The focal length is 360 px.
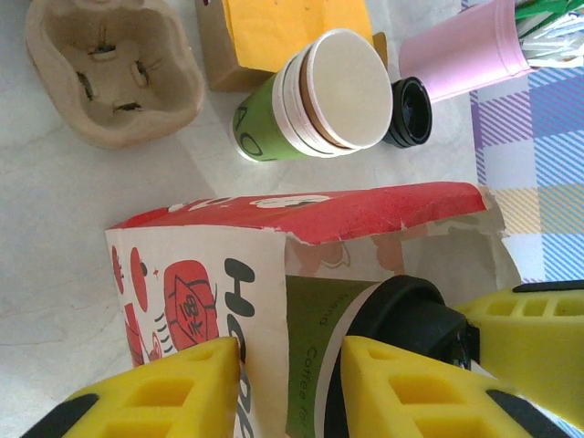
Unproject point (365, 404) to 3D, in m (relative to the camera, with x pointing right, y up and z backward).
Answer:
(0.015, -0.035, -0.068)

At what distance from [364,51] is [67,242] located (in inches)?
10.73

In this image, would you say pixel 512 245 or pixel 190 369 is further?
pixel 512 245

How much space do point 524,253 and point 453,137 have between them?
27.3 cm

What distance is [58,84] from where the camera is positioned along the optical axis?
0.738 ft

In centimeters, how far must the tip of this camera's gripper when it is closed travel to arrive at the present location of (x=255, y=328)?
1.2

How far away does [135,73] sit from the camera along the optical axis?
0.288 metres

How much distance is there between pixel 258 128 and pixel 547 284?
23.4 cm

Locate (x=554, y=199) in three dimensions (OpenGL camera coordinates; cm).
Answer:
(47.6, 3.7, -63.1)

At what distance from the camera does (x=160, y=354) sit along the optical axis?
18.6 centimetres

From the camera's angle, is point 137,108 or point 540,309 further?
point 137,108

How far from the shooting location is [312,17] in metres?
0.378

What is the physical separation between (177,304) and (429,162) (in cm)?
51.9

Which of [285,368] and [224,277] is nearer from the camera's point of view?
[285,368]

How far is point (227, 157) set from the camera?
0.359 metres

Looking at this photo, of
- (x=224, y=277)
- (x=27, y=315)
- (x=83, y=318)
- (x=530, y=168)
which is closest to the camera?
(x=224, y=277)

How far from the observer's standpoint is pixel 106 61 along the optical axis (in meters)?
0.277

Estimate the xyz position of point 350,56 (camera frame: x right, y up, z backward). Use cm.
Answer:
(4.8, 12.3, -26.7)

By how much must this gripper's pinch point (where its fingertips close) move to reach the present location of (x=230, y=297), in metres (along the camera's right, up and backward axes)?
(-0.018, 0.012, -0.015)

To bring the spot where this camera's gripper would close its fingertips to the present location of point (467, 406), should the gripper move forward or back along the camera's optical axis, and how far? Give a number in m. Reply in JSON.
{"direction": "back", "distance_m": 0.034}

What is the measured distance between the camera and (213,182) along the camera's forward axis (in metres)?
0.350

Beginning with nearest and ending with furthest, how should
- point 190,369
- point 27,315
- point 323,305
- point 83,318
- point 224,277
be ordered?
point 190,369
point 224,277
point 323,305
point 27,315
point 83,318

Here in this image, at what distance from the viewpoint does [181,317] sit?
14.8 centimetres

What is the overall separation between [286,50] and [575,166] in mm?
549

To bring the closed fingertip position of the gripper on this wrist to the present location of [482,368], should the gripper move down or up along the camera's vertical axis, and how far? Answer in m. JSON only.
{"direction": "down", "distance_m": 0.029}

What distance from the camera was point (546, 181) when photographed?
25.06 inches

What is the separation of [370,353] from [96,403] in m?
0.054
